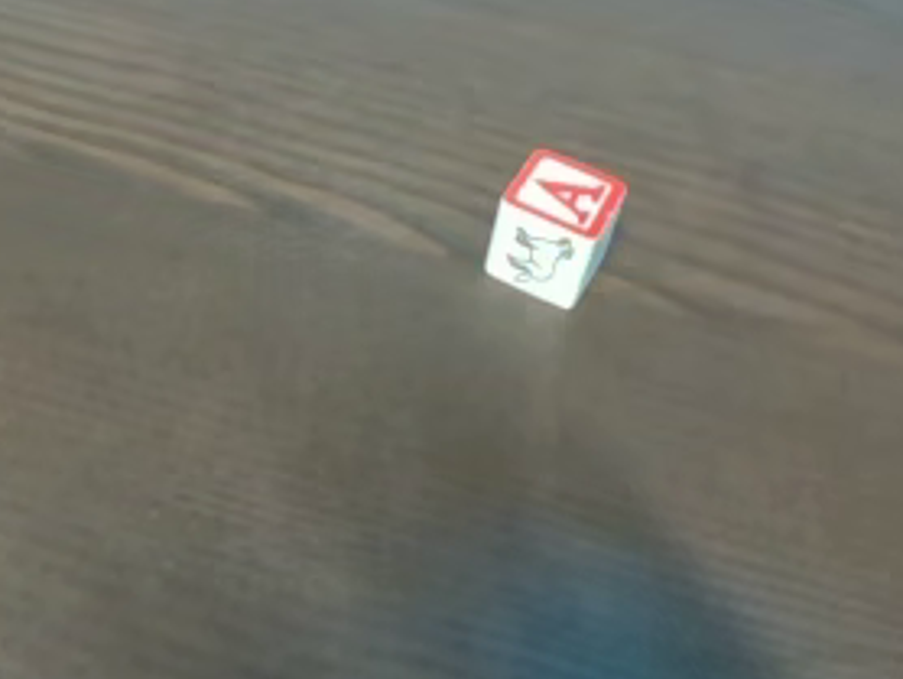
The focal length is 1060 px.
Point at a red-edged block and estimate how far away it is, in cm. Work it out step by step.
Location: (563, 190)
Edge pixels: (522, 173), (614, 214)
Size in the image = √((614 − 522)² + (214 − 173)²) = 101 px
True size ≈ 2.9 cm
Depth = focal length × true size ÷ size in the image = 1060 × 2.9 ÷ 101 = 30.4 cm
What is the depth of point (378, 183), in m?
0.346
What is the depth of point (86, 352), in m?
0.281
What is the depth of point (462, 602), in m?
0.244
